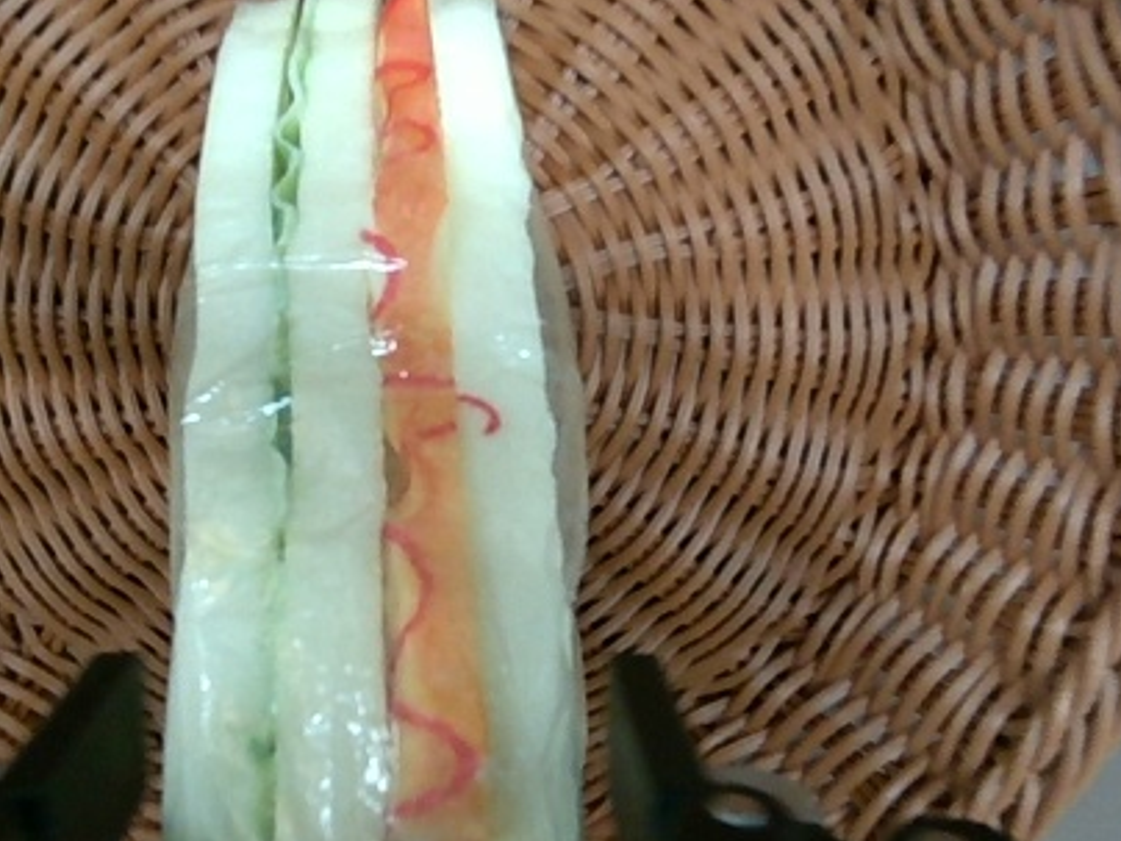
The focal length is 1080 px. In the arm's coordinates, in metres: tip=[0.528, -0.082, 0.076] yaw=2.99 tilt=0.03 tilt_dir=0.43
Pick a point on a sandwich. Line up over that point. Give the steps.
Sandwich: at (373, 503)
Where the gripper would land: (382, 695)
Gap right in the picture ≈ 0.001 m
Gap up in the picture ≈ 0.039 m
Picture right, in the arm's axes = (cos(yaw), sin(yaw)) = (cos(2.99), sin(2.99)) = (-0.989, 0.151)
Picture up, in the arm's axes = (-sin(yaw), cos(yaw)) = (-0.151, -0.989)
Move = gap right × picture right + gap up × picture up = 0.001 × (-0.989, 0.151) + 0.039 × (-0.151, -0.989) = (-0.007, -0.038) m
Goal = tip + move = (0.528, -0.082) + (-0.007, -0.038) = (0.521, -0.120) m
Length of the move = √((-0.007)² + (-0.038)²) = 0.039 m
Lined up before moving (within 0.02 m)? 0.039 ≥ 0.02, so no
